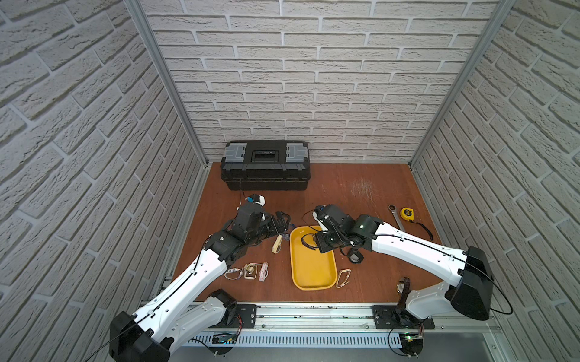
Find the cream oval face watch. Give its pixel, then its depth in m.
(343, 280), 0.834 m
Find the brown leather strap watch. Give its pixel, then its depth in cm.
(403, 286), 78.0 cm
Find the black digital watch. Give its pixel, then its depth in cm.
(355, 256), 84.7 cm
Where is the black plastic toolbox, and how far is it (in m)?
(258, 165), 0.973 m
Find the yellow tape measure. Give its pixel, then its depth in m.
(407, 214), 0.997 m
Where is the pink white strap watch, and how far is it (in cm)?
(264, 273), 81.7 cm
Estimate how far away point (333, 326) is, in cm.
74.6
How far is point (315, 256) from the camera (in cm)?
88.9
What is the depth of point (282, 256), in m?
0.899
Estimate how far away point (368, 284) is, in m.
0.834
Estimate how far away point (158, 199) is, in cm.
86.3
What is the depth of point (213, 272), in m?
0.487
